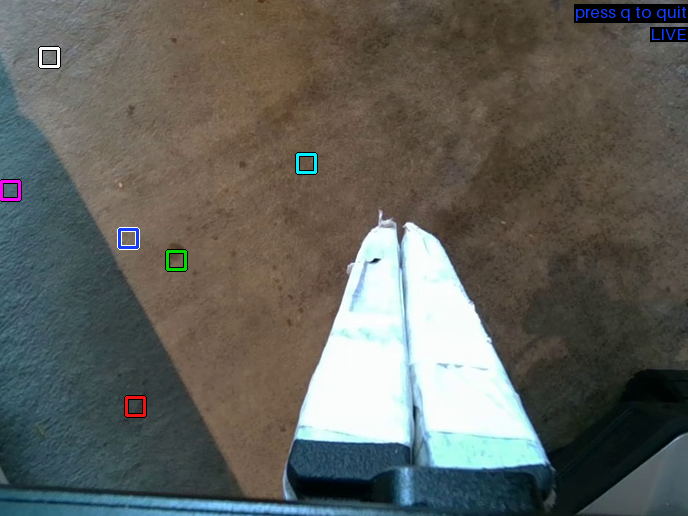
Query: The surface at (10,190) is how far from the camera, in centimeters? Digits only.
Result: 60.5
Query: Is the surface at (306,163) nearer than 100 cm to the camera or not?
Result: yes
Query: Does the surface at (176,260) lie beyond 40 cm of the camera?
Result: yes
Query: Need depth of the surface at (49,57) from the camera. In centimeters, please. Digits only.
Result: 61.3
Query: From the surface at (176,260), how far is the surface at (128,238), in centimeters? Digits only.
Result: 6.7
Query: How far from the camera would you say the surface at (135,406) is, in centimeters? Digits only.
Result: 58.5
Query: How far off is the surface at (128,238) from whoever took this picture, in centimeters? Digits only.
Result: 59.6
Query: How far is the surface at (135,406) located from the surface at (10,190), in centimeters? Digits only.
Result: 31.5
